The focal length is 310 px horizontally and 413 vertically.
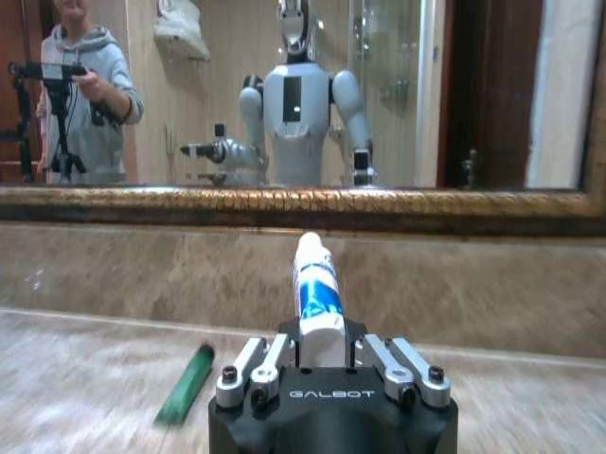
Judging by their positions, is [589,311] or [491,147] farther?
[491,147]

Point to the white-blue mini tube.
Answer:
(317, 292)

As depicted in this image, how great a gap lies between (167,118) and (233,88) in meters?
0.675

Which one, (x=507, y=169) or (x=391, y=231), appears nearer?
(x=391, y=231)

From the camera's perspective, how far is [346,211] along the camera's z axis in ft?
1.459

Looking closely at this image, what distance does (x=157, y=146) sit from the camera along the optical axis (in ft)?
7.392

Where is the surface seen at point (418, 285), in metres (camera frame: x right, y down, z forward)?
(0.164, 0.057, 0.450)

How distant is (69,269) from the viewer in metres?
0.546

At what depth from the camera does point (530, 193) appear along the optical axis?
0.403 m

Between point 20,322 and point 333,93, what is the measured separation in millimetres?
1090

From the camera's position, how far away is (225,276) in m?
0.498

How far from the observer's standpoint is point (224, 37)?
279.5 centimetres

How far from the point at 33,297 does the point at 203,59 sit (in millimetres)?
2300

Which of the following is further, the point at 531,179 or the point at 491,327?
the point at 531,179

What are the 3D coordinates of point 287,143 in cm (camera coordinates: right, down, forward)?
(-8.0, -28.0, 127.4)

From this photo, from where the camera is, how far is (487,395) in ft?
1.216

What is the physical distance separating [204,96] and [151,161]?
88.8 cm

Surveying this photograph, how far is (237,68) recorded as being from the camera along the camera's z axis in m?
2.810
